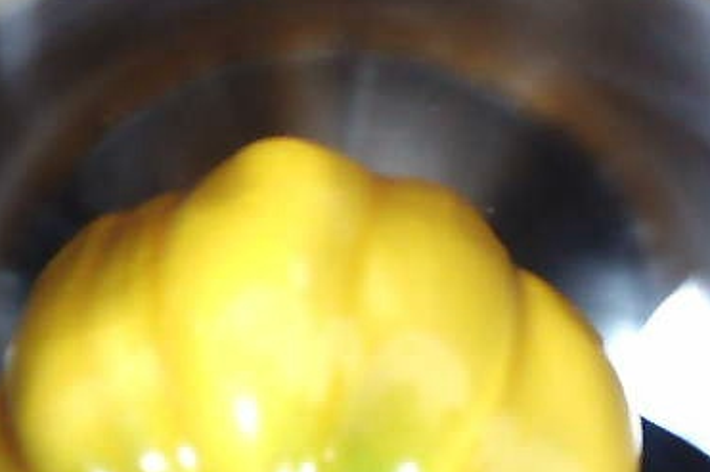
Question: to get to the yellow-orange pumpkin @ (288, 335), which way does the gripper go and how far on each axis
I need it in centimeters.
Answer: 0.2 cm left, then 3.7 cm up, then 4.1 cm back.

